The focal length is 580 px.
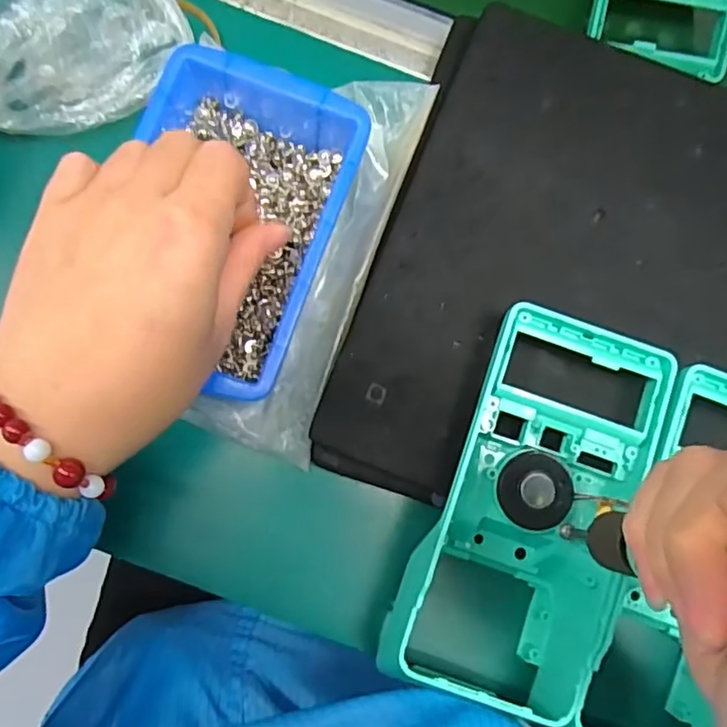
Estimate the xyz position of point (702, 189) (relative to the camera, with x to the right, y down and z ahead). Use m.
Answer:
(0.171, -0.088, 0.310)

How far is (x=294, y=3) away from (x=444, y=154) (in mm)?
132

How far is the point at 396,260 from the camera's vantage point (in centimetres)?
29.0

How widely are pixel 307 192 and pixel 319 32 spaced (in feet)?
0.349

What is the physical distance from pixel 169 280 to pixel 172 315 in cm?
1.2

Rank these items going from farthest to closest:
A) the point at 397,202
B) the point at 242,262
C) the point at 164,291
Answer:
the point at 397,202 → the point at 242,262 → the point at 164,291

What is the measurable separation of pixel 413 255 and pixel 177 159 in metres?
0.120

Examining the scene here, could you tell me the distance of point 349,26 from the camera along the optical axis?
33.7cm

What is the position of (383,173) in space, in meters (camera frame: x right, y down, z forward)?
(0.010, -0.099, 0.309)

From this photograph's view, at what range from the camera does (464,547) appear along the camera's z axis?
0.291 m

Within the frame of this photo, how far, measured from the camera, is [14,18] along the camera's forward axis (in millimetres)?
276

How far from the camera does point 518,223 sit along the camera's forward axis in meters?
0.294

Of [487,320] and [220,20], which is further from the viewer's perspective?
[220,20]

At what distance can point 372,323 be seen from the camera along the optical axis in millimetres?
284

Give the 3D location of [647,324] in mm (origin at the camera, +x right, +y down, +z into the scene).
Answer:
(138, -19, 296)

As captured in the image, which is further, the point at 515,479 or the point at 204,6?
the point at 204,6

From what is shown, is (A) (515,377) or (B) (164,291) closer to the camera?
(B) (164,291)

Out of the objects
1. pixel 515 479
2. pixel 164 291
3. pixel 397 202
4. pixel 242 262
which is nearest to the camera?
pixel 164 291

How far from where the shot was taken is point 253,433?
11.42 inches

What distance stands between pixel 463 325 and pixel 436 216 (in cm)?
5.7

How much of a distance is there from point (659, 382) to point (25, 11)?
34.8cm

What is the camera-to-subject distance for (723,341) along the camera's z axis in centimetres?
30.1

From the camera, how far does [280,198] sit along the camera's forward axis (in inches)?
11.93
